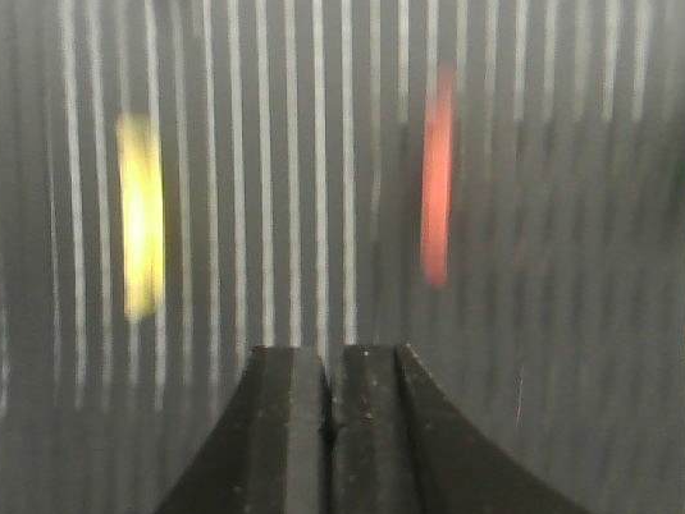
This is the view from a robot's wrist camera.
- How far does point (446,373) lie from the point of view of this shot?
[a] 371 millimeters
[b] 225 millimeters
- [a] 371 millimeters
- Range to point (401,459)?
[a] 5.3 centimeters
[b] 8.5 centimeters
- [b] 8.5 centimeters
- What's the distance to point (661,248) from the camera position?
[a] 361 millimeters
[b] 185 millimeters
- [a] 361 millimeters
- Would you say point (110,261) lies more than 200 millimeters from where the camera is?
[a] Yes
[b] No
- [a] Yes
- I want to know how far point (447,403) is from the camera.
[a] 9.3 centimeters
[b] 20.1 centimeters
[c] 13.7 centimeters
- [a] 9.3 centimeters
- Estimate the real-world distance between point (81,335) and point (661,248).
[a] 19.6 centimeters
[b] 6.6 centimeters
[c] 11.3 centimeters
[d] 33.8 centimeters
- [d] 33.8 centimeters
